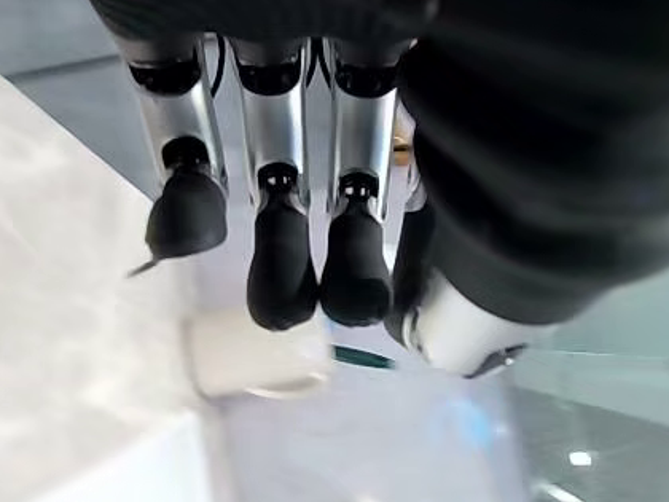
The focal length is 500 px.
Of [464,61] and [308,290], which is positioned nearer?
[464,61]

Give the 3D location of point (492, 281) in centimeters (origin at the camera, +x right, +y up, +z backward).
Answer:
(2.8, -0.5, -8.8)

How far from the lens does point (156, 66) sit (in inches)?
4.64

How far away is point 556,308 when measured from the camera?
0.293ft

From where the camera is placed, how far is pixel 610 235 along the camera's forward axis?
66 mm

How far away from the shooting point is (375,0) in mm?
62

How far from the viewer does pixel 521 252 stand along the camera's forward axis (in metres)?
0.076

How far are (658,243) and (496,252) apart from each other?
0.84 inches

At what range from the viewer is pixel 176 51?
4.41 inches

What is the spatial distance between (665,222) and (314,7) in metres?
0.055

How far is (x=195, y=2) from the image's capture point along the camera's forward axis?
0.072 metres

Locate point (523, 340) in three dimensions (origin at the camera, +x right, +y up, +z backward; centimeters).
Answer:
(4.2, -2.0, -11.2)

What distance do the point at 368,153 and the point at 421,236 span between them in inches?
1.40

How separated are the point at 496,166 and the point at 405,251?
0.063 meters

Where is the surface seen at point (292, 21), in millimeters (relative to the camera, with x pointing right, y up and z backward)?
(-6, 34, -75)

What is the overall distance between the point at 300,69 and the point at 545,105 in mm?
91

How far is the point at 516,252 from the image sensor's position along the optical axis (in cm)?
7.6

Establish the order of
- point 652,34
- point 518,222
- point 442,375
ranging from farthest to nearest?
point 442,375
point 518,222
point 652,34

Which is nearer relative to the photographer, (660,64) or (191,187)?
(660,64)

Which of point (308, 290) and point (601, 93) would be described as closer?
point (601, 93)

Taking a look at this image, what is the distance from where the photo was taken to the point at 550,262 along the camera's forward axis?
7.4cm

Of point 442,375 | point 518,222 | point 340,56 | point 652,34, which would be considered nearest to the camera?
point 652,34

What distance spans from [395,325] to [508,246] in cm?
7.4
